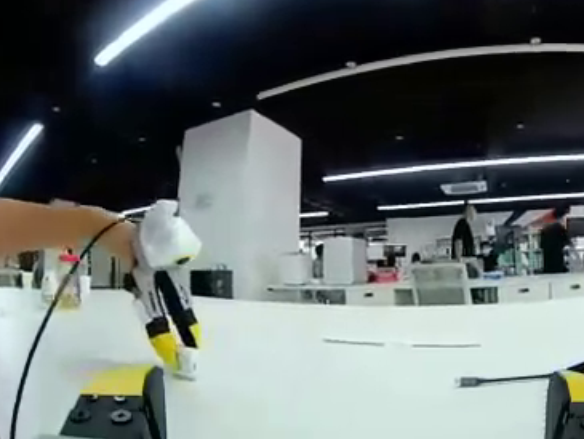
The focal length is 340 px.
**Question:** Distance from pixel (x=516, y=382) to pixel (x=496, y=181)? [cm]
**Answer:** 580.6 cm

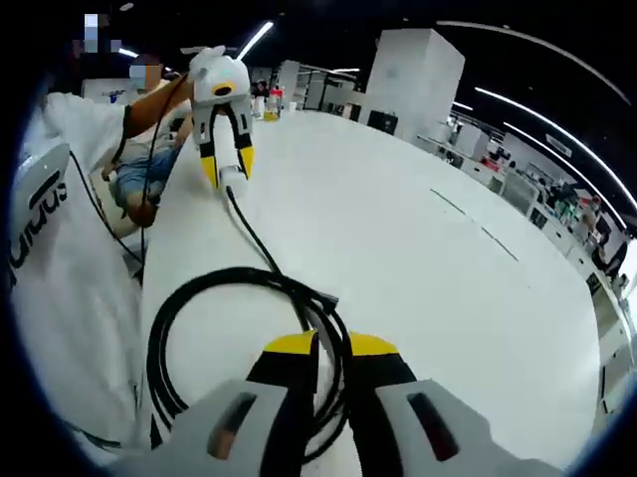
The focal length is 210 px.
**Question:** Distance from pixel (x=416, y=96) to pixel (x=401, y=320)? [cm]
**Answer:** 322.3 cm

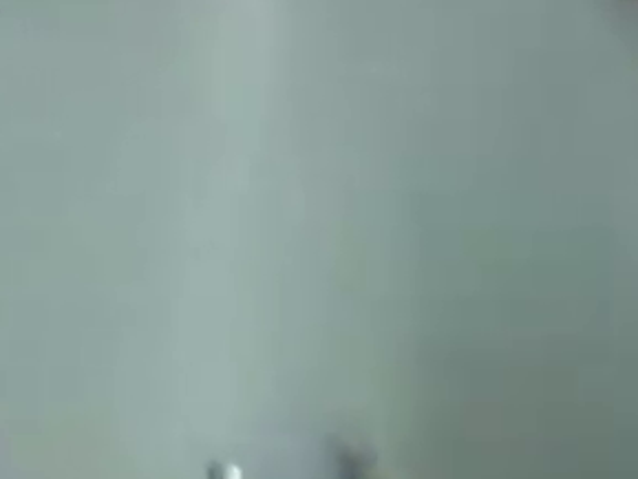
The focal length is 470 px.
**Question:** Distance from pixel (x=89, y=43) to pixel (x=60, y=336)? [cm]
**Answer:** 19.3 cm

